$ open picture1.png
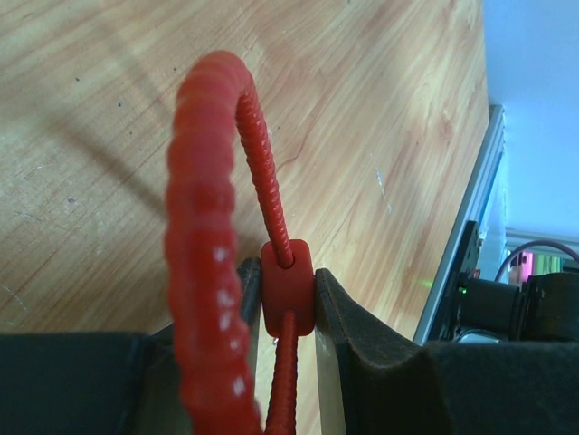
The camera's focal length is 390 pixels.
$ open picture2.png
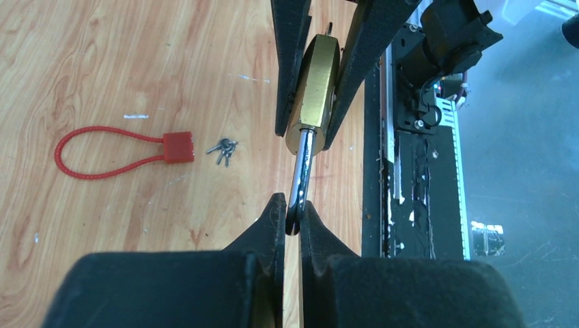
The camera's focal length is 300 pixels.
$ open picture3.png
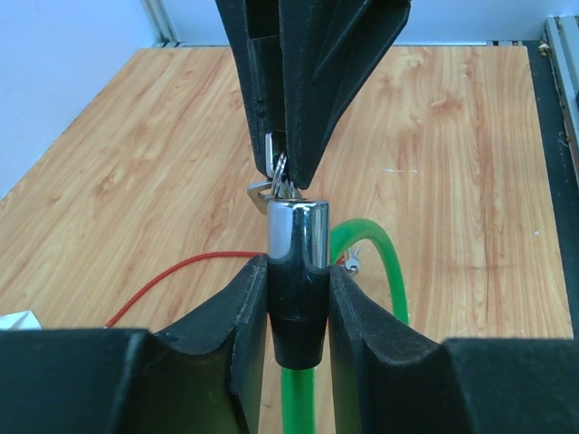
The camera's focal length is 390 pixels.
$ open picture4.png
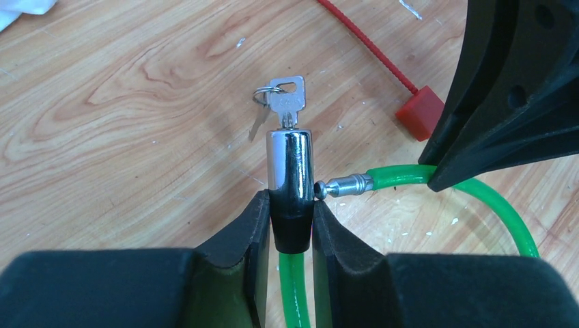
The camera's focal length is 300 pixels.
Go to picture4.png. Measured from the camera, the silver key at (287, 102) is 137 mm away.
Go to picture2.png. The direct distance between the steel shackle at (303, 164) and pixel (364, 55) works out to 49 mm.
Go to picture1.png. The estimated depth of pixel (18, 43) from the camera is 87 mm.
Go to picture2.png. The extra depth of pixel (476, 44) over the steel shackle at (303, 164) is 228 mm.
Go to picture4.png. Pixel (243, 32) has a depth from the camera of 222 mm.
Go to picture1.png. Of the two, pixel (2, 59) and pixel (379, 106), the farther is pixel (379, 106).
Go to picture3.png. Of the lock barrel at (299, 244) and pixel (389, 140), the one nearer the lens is the lock barrel at (299, 244).
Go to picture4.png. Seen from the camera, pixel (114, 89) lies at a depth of 196 mm.
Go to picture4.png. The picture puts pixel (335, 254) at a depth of 78 mm.
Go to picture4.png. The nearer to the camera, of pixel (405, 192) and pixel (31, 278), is pixel (31, 278).
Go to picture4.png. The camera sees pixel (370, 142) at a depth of 231 mm.
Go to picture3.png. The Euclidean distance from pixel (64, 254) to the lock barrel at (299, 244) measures 447 mm.
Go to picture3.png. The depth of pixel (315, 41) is 113 mm.
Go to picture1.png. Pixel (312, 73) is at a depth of 178 mm.
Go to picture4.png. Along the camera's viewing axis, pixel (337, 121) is 227 mm out.
